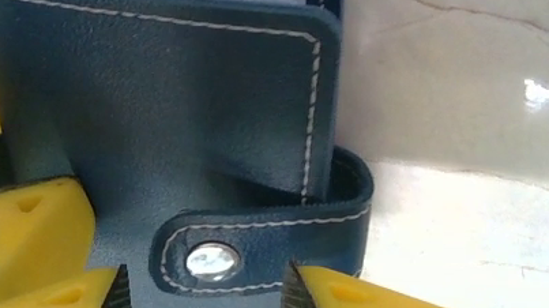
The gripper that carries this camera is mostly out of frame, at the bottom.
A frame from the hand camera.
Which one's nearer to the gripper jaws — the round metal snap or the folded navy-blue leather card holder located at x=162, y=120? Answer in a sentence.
My pick is the round metal snap.
